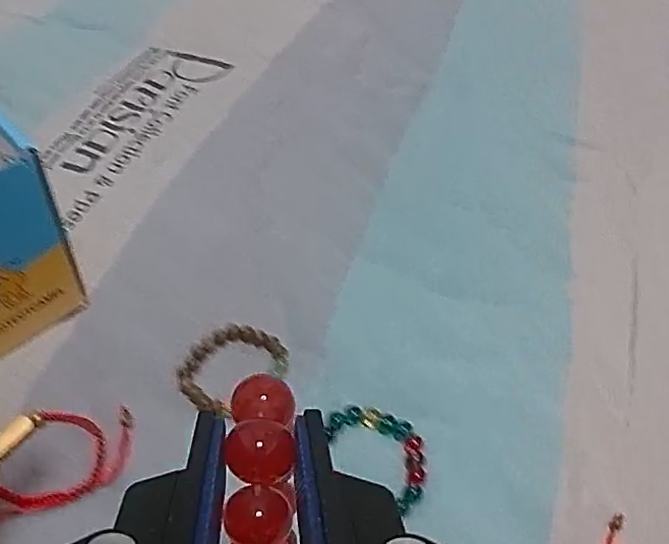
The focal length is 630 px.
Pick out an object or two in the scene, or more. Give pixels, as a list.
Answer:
- red cord bracelet (44, 464)
- red bead bracelet (258, 508)

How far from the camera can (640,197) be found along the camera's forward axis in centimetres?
48.4

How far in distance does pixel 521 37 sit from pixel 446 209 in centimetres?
31.6

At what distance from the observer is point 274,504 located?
0.371 feet

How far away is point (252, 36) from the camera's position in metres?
0.610

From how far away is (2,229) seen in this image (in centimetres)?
28.4

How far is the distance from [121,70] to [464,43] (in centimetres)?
35.2

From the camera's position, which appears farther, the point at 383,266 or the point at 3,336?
the point at 383,266

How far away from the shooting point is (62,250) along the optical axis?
0.325m

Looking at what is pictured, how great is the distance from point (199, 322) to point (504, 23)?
1.678 feet

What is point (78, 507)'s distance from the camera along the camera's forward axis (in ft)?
0.921

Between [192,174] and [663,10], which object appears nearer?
[192,174]

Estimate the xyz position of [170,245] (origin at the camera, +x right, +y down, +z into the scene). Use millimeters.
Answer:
(-108, -18, 405)

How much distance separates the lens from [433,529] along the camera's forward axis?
0.292m

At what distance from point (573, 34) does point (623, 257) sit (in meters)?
0.355

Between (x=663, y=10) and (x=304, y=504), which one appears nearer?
(x=304, y=504)

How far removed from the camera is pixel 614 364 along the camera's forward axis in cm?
36.7

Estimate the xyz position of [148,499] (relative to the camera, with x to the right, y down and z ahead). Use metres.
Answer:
(-0.028, 0.035, 0.088)
